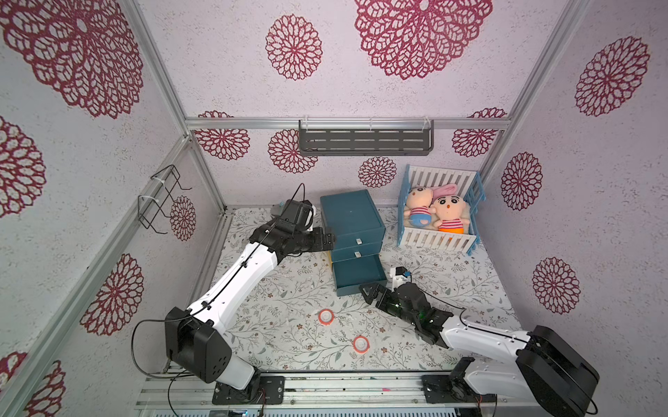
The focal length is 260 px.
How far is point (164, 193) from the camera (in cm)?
82.0
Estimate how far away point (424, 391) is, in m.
0.754
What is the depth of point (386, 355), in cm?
82.2
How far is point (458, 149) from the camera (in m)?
1.075
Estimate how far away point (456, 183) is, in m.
1.133
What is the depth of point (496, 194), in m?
1.081
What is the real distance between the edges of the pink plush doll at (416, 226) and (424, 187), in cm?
16.8
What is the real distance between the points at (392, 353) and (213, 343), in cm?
59.5
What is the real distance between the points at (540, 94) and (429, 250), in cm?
64.1
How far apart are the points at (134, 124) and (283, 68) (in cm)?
46.5
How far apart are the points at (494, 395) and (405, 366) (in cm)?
25.8
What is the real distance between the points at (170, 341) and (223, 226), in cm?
82.8
